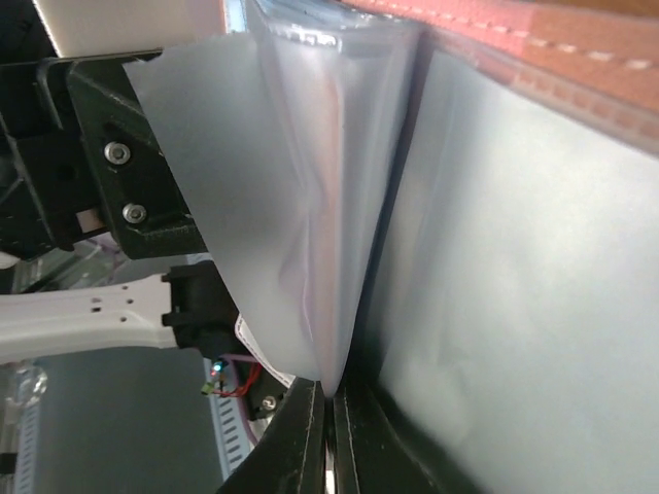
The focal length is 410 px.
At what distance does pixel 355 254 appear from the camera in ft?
0.279

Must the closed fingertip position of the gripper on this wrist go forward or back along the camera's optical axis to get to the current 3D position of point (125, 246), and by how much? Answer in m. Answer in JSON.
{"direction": "forward", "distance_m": 0.043}

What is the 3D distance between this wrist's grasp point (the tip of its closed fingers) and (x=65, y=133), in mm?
117

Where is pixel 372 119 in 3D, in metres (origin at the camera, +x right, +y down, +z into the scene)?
(0.009, -0.024, 0.078)

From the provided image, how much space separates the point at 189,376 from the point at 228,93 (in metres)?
0.525

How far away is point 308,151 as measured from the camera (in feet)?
0.277

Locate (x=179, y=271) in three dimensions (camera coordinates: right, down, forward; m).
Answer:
(-0.150, 0.028, 0.414)

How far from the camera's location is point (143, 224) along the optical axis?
0.135m

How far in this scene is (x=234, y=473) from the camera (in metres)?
0.053

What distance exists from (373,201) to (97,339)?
1.243ft

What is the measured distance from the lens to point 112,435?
0.560m

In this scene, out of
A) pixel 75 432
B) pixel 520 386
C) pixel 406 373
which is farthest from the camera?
pixel 75 432

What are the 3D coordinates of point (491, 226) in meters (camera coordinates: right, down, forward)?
(0.028, -0.003, 0.068)

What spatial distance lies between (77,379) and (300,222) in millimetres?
711

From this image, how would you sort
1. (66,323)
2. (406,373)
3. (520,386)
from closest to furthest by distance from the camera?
(520,386) < (406,373) < (66,323)

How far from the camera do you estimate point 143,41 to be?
135mm

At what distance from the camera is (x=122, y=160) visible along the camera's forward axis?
0.412ft

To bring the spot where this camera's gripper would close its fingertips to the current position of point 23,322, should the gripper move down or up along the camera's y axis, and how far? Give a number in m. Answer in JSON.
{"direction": "down", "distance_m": 0.035}

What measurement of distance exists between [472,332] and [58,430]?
29.36 inches

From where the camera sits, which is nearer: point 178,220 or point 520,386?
point 520,386

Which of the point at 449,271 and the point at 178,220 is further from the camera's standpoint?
the point at 178,220

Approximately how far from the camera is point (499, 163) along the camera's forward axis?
0.066m

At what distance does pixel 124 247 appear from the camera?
13.9 cm

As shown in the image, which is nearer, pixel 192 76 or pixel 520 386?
pixel 520 386

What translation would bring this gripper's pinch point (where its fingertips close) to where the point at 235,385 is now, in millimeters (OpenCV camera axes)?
(-110, 136, 390)

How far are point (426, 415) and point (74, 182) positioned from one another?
0.136 metres

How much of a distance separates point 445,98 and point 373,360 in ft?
0.192
